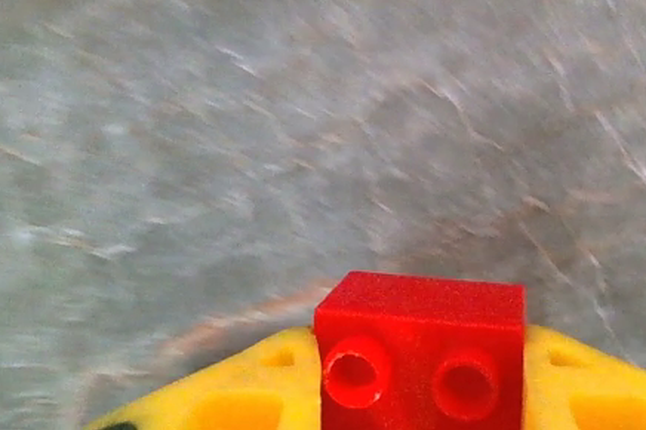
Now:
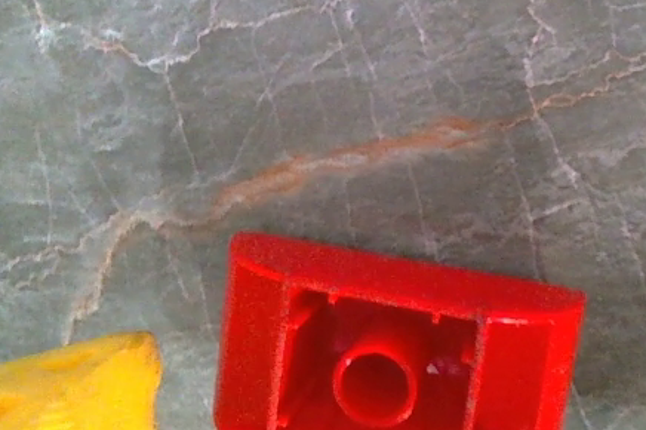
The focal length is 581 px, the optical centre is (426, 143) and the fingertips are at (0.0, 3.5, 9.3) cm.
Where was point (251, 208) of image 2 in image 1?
[188, 359]
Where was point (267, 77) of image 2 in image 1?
[189, 258]
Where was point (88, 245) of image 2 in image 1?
[64, 396]
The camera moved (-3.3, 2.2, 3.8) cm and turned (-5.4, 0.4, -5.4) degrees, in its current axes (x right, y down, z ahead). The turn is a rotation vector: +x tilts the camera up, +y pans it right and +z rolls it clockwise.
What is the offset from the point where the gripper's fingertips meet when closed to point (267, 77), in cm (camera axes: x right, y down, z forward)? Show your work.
Match in image 1: (189, 258)
Lens distortion: small
Corrected for the turn = (189, 258) rotated by (5.4, -0.4, 5.4) degrees = (180, 180)
Parallax in y = 180 - 77 = 103 px
Pixels from centre = 180 - 143 = 37 px
Depth = (focal length * move down - pixels from centre * move ahead) / parallax = (581 * 2.2 - 37 * 3.8) / 103 = (1278.2 - 140.6) / 103 = 1137.6 / 103 = 11.0 cm
Right of the camera = (x - centre x) * depth / focal length = (267 - 426) * 11.0 / 581 = -3.0 cm
Down from the camera = (y - centre y) * depth / focal length = (77 - 143) * 11.0 / 581 = -1.2 cm
Offset = (right, down, depth) - fingertips = (-3.0, -1.2, 11.0) - (0.0, 3.5, 9.3) = (-3.0, -4.7, 1.7) cm
Between the fingers? no
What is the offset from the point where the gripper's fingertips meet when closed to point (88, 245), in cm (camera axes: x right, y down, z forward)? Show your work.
Match in image 1: (64, 396)
Lens distortion: small
Corrected for the turn = (64, 396) rotated by (5.4, -0.4, 5.4) degrees = (51, 300)
Parallax in y = 300 - 245 = 55 px
Pixels from centre = 300 - 143 = 157 px
Depth = (focal length * move down - pixels from centre * move ahead) / parallax = (581 * 2.2 - 157 * 3.8) / 55 = (1278.2 - 596.6) / 55 = 681.6 / 55 = 12.4 cm
Right of the camera = (x - centre x) * depth / focal length = (88 - 426) * 12.4 / 581 = -7.2 cm
Down from the camera = (y - centre y) * depth / focal length = (245 - 143) * 12.4 / 581 = 2.2 cm
Offset = (right, down, depth) - fingertips = (-7.2, 2.2, 12.4) - (0.0, 3.5, 9.3) = (-7.2, -1.3, 3.1) cm
Between the fingers? no
